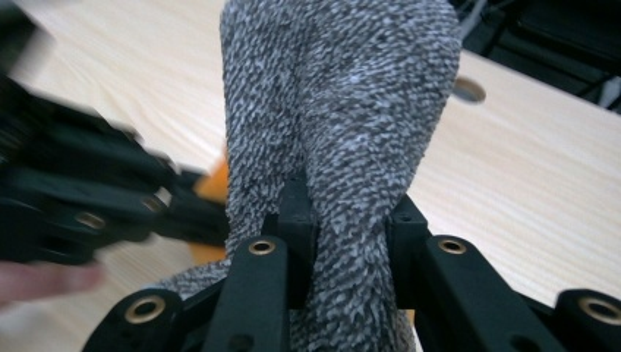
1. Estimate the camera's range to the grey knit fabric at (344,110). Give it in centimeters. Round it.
8 cm
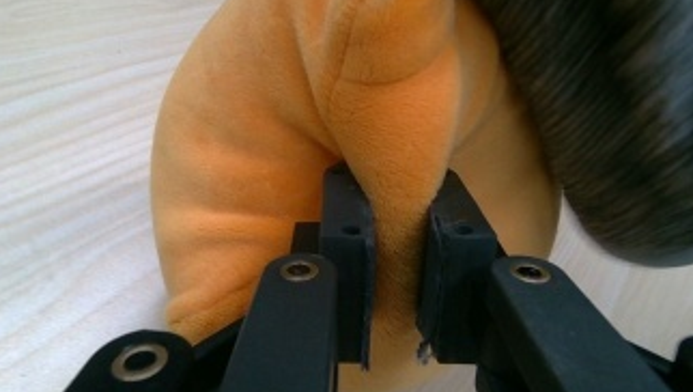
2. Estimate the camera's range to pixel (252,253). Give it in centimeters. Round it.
10 cm
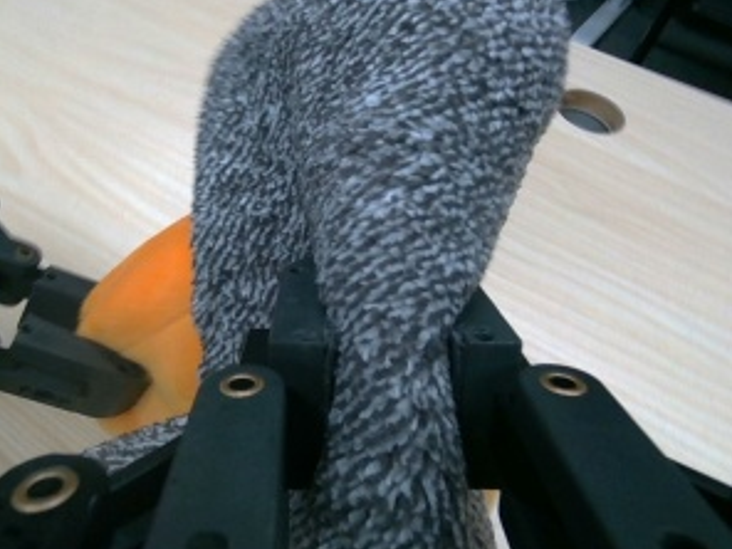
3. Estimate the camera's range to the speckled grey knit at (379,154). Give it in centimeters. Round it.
8 cm
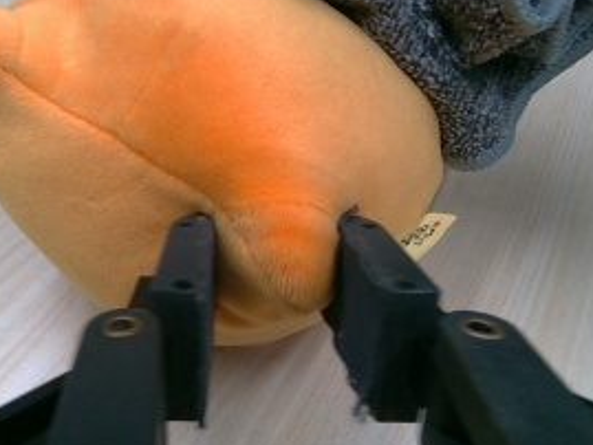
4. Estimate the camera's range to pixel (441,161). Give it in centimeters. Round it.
15 cm
